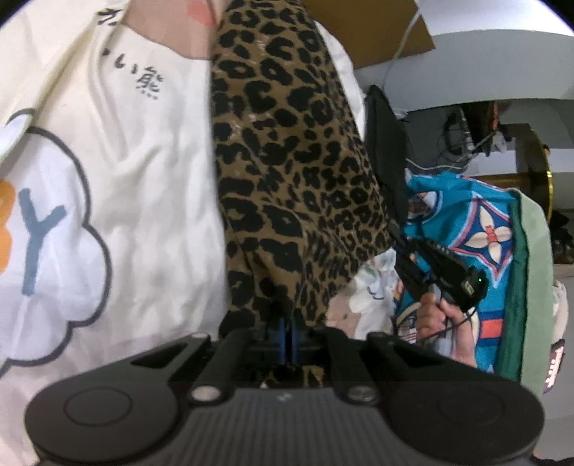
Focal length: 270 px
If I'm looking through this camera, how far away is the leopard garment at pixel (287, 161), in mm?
about 236 mm
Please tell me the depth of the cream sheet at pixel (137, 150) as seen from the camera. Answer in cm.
about 13.7 cm
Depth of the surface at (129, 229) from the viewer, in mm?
about 136 mm
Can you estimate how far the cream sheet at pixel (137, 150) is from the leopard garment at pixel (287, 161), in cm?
about 13.8 cm
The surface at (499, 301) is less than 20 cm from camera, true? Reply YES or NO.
NO
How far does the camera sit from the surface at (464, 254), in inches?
about 20.1 in
